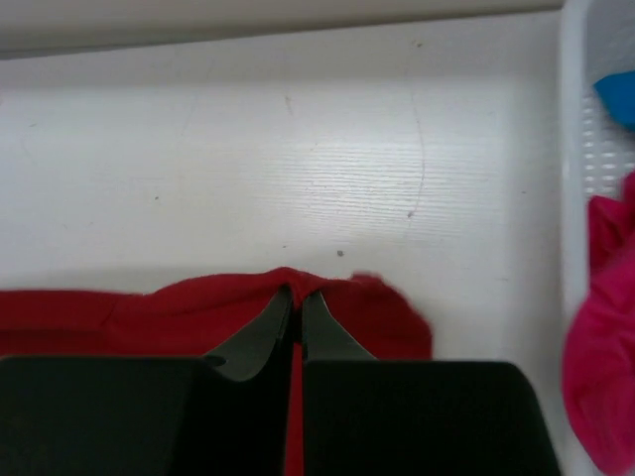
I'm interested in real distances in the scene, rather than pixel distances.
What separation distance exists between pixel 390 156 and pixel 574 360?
0.216m

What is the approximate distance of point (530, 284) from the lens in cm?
32.6

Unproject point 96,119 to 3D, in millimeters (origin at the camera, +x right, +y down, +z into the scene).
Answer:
(-249, -140, 434)

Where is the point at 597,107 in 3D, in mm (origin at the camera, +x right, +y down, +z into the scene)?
(224, -109, 307)

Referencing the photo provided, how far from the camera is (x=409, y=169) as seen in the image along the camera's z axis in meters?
0.352

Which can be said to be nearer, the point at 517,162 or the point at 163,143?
the point at 517,162

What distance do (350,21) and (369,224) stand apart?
19.3cm

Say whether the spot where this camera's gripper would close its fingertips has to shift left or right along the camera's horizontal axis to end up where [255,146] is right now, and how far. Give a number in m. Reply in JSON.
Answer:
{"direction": "left", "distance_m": 0.056}

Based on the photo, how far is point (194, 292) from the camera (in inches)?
14.47

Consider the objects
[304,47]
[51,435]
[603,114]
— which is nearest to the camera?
[51,435]

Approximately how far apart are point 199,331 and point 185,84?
0.840ft

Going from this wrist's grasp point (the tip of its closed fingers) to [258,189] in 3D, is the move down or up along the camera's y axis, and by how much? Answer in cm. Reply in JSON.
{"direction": "up", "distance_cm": 7.0}

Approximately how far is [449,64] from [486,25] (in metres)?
0.044

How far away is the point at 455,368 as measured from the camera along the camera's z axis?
0.033 metres

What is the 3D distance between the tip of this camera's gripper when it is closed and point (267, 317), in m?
0.047

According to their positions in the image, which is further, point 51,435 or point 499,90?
point 499,90

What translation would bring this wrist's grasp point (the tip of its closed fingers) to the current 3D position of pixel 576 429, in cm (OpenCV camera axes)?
(15.3, 8.8, 6.7)

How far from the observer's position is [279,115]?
0.382 meters

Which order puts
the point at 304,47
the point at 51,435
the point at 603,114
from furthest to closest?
the point at 304,47 → the point at 603,114 → the point at 51,435

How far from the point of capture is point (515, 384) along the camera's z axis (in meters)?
0.032

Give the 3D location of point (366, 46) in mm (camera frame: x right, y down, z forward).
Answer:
(46, -186, 362)

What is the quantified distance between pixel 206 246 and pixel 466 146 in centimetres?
26.7

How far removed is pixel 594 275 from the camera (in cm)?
23.9

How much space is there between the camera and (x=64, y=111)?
0.445m

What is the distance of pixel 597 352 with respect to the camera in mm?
218

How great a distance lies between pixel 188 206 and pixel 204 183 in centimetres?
3.0
